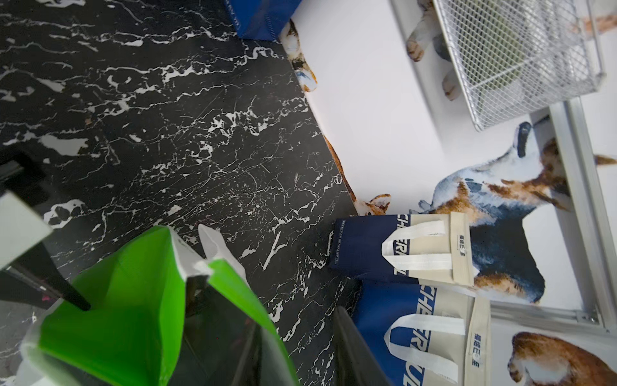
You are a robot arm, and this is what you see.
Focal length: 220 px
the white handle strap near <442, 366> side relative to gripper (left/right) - right
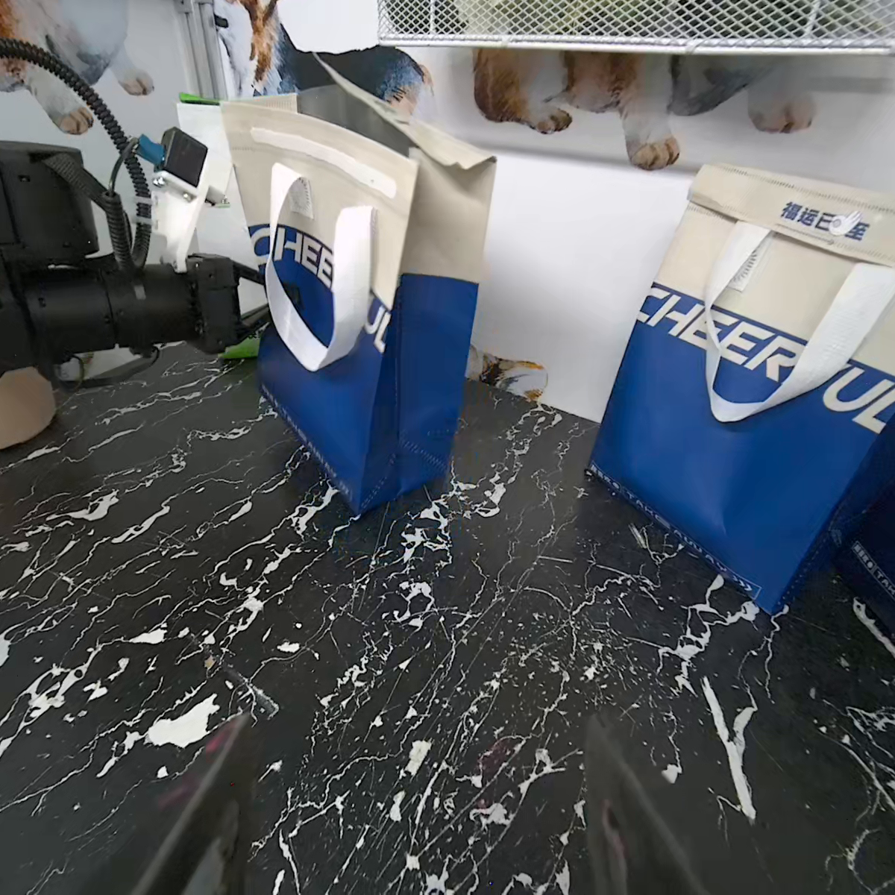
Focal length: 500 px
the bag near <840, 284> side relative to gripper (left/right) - right
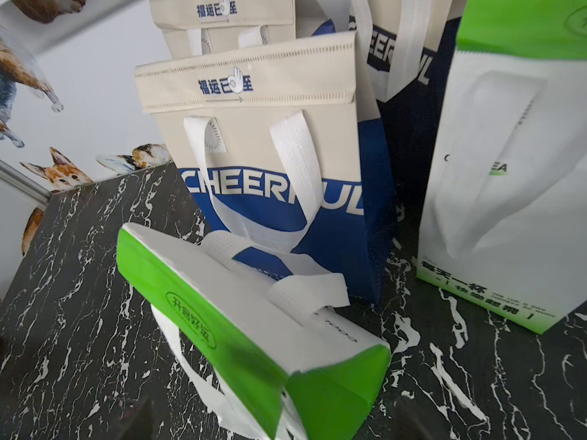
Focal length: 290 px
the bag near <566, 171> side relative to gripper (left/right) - right
